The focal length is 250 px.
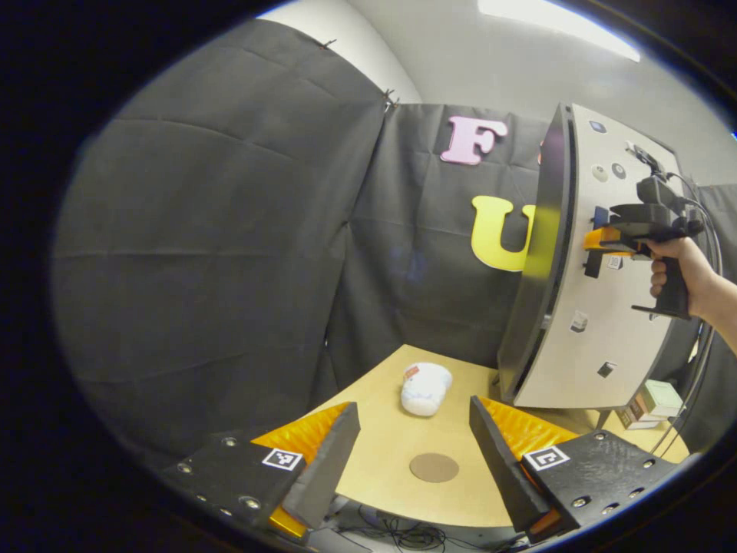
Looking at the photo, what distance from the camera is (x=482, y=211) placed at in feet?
3.004

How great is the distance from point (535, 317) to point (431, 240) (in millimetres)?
646

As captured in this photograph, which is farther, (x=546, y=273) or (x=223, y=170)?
(x=223, y=170)

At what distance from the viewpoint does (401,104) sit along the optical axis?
115.3cm

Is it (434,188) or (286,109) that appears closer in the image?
(286,109)

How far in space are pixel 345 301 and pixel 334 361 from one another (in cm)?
39.5

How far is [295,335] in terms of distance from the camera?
3.247 feet

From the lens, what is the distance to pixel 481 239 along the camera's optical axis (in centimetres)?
91.2

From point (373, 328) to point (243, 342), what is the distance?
0.591m

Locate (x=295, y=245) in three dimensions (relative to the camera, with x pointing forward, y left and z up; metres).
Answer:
(0.939, 0.292, 0.138)

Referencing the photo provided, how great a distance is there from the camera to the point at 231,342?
2.464ft

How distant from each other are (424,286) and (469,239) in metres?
0.303

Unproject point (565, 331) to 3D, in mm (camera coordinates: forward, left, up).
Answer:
(393, -421, -139)

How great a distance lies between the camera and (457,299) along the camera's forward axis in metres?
0.971

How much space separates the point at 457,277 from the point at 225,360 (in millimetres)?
986

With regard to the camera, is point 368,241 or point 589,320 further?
point 368,241

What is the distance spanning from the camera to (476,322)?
0.943m

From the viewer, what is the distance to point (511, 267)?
852 millimetres

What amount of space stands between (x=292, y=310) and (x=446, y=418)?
0.726 meters

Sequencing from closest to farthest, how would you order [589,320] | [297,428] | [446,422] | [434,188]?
[297,428]
[589,320]
[446,422]
[434,188]

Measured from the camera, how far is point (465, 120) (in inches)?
38.50

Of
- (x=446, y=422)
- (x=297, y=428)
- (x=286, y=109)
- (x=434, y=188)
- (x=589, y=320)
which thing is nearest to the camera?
(x=297, y=428)

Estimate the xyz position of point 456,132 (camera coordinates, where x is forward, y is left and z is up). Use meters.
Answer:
(0.998, -0.410, 0.850)
